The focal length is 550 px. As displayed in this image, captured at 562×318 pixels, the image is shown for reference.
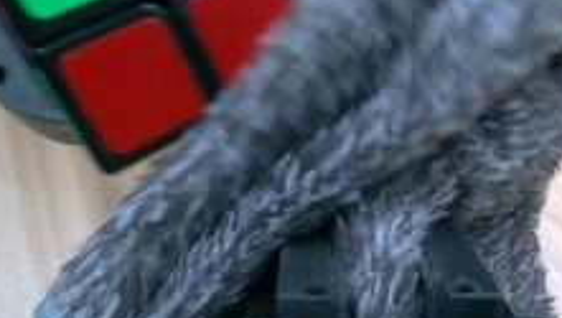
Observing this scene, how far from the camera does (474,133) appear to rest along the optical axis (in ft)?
0.305

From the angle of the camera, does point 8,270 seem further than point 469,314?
Yes

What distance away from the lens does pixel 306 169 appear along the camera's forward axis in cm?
8.8

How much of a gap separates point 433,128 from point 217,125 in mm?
34

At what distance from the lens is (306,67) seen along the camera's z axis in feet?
0.285

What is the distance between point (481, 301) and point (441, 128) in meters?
0.029

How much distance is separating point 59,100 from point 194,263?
53 millimetres

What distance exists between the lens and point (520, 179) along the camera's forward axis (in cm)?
9.3

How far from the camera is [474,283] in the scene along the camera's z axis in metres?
0.074

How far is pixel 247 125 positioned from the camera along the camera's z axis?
8.7 cm

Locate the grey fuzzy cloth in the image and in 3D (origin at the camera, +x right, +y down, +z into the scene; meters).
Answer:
(392, 174), at (0.018, 0.003, 0.090)

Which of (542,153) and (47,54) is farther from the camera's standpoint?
(47,54)

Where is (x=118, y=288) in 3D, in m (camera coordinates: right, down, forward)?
(-0.025, 0.020, 0.086)

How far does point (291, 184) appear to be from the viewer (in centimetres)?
8.8

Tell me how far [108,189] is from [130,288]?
5.10 inches

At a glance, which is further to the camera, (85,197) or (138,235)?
(85,197)

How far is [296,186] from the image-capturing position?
3.46 inches

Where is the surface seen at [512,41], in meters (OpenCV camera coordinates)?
(0.036, -0.018, 0.086)
